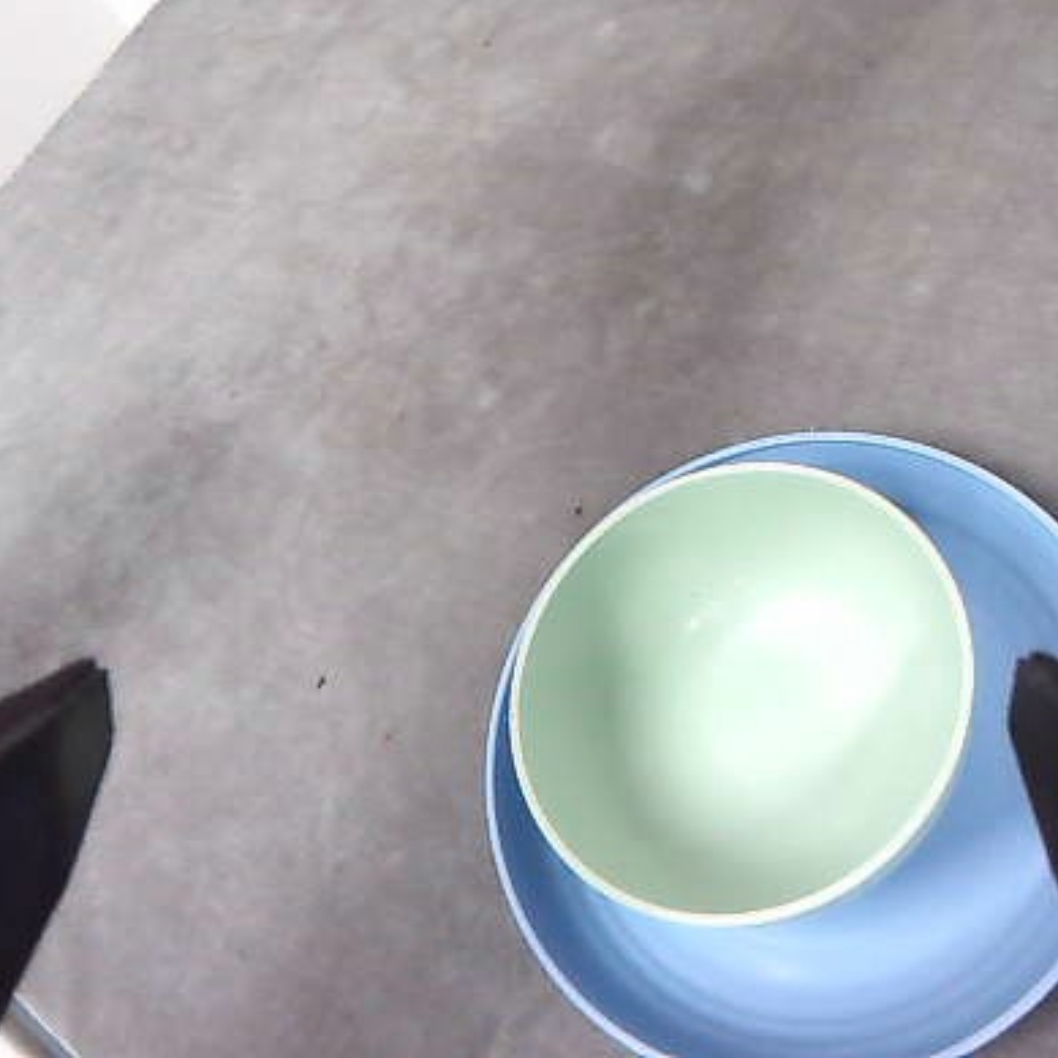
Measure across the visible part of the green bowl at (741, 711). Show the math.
Real span ~ 13.2 cm
Edge pixels: (742, 466), (742, 923)
Apparent span = 923 - 466 = 457 px
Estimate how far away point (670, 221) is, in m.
0.55
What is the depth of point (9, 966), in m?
0.10
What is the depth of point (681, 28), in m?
0.62
